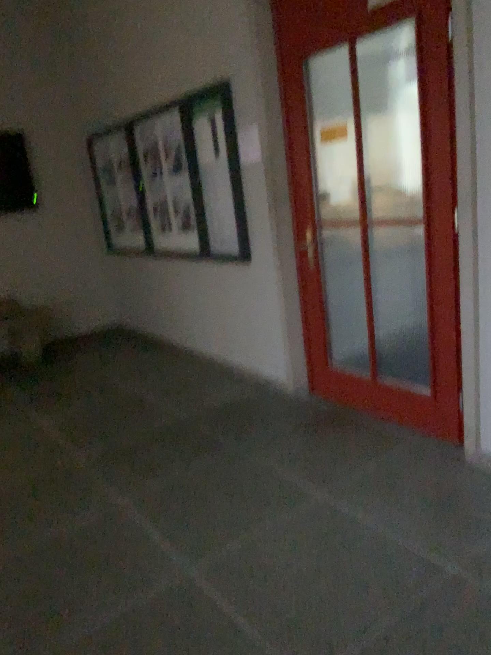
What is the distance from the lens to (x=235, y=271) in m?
3.86

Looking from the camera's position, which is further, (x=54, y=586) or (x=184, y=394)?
(x=184, y=394)

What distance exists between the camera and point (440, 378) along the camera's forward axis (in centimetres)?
265

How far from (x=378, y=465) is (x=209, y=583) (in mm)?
1048

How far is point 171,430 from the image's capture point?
339cm

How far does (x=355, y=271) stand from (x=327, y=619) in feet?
6.01

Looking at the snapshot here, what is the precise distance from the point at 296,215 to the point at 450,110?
1138 millimetres

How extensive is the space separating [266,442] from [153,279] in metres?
2.37

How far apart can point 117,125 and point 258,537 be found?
3839 mm

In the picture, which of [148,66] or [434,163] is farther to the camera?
[148,66]

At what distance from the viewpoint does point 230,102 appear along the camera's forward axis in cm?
341

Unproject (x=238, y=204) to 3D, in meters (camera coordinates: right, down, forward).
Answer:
(-0.04, -0.76, 3.61)

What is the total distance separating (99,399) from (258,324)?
1330 mm

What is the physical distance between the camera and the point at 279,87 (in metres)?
3.09

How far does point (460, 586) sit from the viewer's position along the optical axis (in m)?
1.86

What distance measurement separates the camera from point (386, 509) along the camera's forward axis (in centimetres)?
232

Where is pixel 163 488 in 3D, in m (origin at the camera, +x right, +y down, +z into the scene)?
(-0.40, 0.83, 2.70)

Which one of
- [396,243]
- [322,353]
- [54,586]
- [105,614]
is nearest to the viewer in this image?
[105,614]

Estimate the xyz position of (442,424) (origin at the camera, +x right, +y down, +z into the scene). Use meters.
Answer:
(0.98, 0.52, 2.72)

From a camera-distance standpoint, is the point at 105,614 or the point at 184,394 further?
the point at 184,394

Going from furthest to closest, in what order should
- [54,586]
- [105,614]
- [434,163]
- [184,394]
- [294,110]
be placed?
[184,394], [294,110], [434,163], [54,586], [105,614]

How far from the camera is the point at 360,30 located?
261cm

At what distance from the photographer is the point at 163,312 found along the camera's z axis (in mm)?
4969
